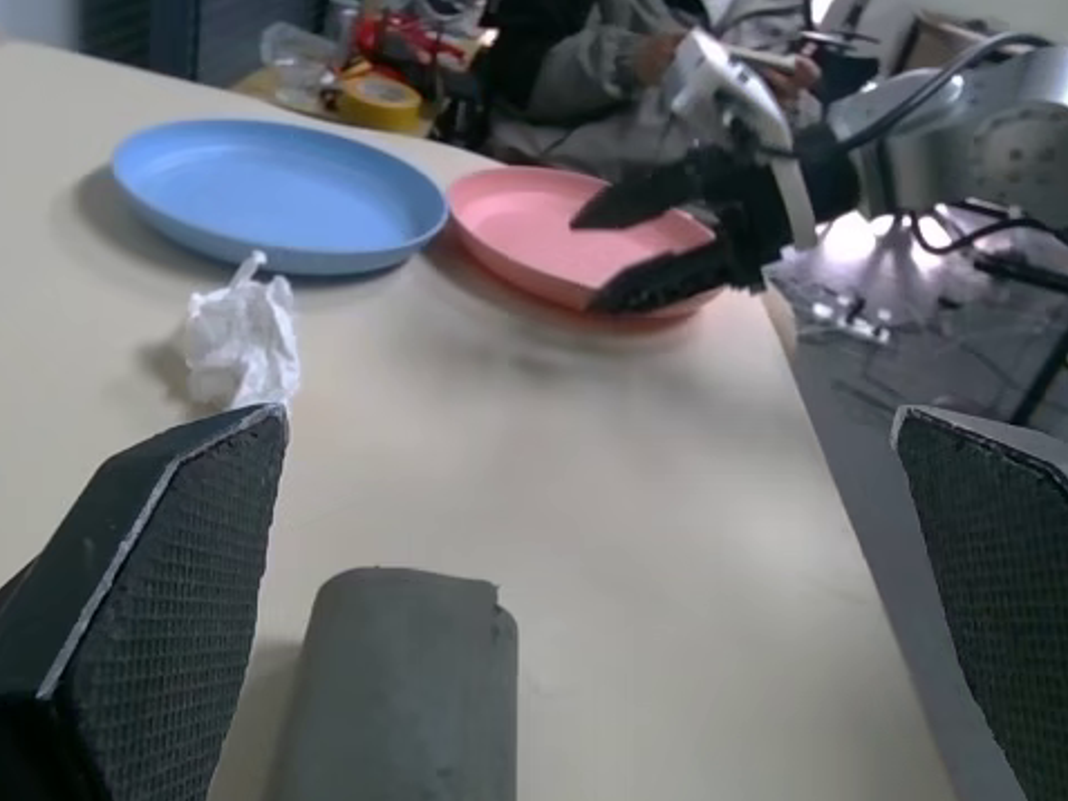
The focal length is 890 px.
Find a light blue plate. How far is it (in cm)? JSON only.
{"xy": [231, 186], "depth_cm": 53.6}
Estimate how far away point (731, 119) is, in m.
0.412
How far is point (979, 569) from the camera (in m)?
0.085
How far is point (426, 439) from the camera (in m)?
0.372
